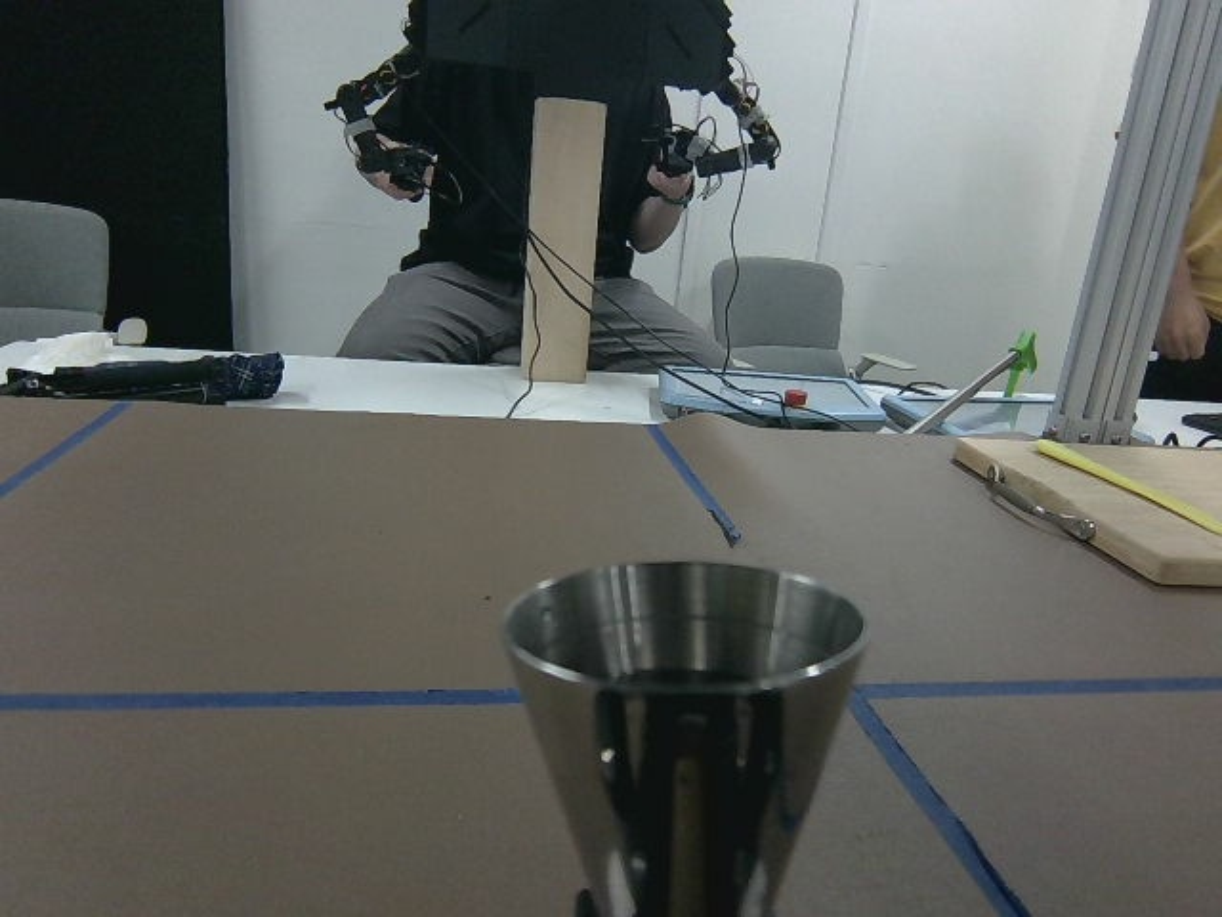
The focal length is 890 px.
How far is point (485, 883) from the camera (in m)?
0.251
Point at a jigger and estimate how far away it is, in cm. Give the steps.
Position in the image: (680, 788)
Opposite edges: (537, 739), (831, 739)
Span in pixels = 831 - 537 = 294 px
Physical span ≈ 5.3 cm
Depth = focal length * physical span / span in pixels = 890 * 5.3 / 294 = 16.0 cm
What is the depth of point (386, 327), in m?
1.436
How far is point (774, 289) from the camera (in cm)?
250.0
